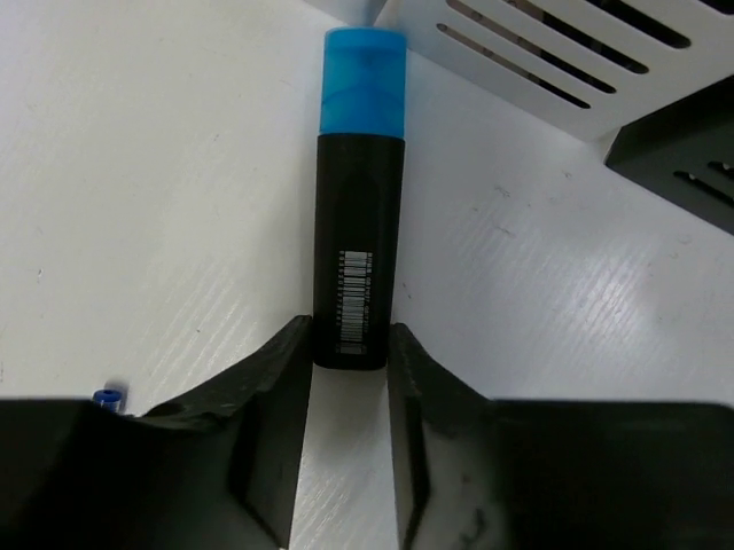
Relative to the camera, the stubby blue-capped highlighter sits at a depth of thirteen centimetres.
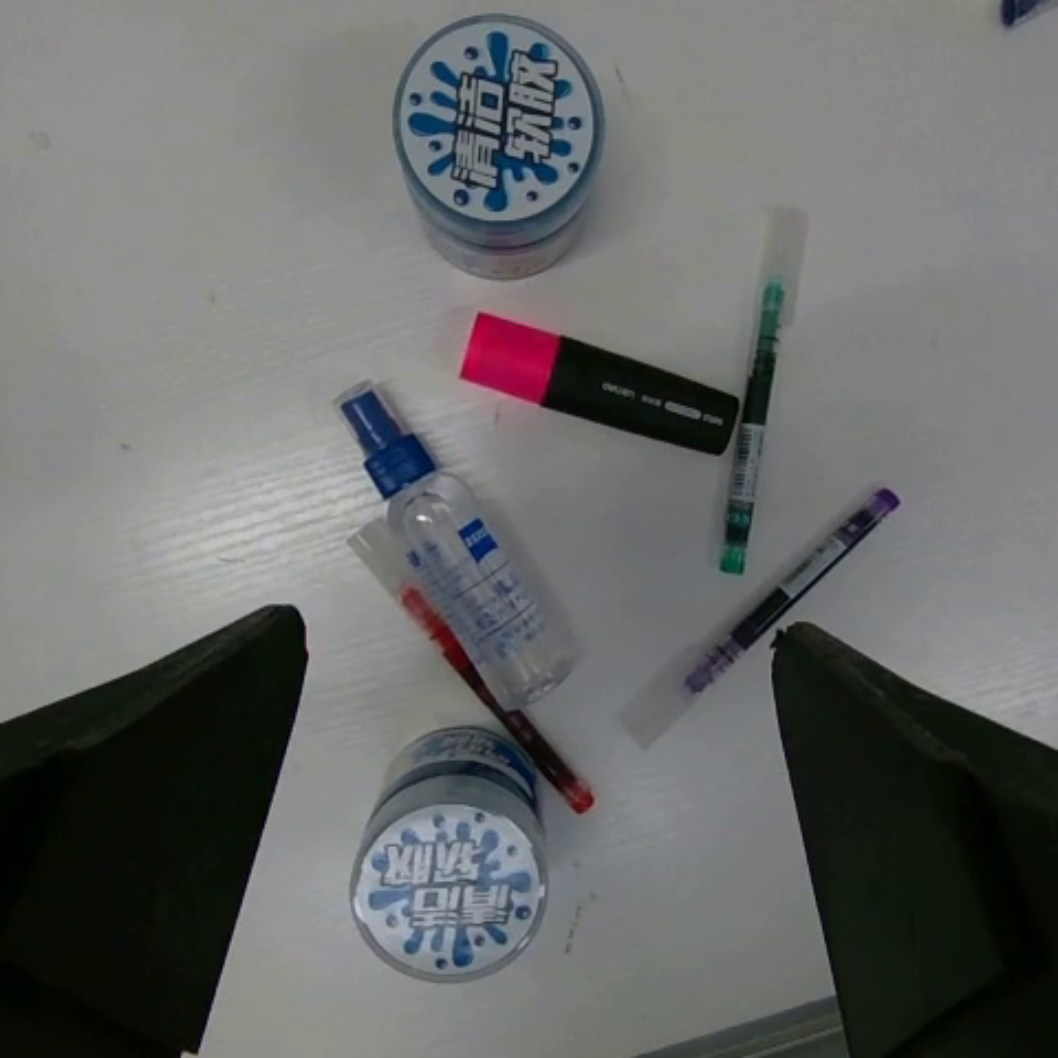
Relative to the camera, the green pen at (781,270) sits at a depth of thirty-four centimetres.
